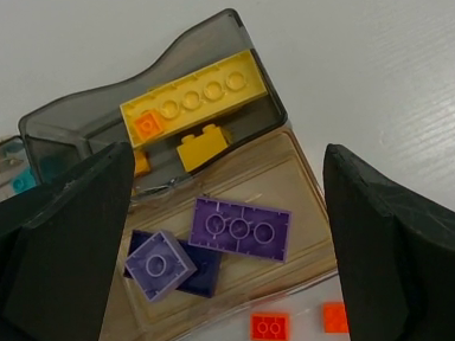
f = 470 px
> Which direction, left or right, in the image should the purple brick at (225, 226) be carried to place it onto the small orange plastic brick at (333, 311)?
right
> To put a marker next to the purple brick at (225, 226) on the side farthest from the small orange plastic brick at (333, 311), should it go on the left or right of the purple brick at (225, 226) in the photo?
left
